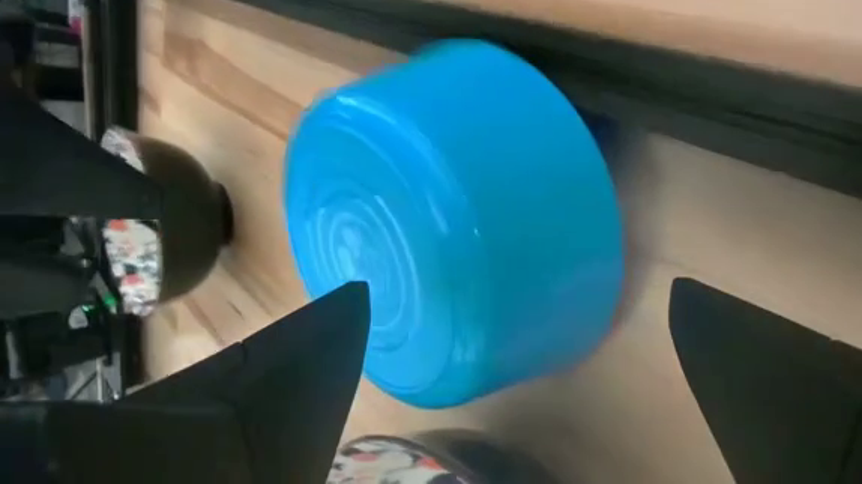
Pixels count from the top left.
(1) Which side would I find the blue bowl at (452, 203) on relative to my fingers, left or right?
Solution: left
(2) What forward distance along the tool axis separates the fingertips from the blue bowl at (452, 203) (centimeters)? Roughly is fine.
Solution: about 1 cm
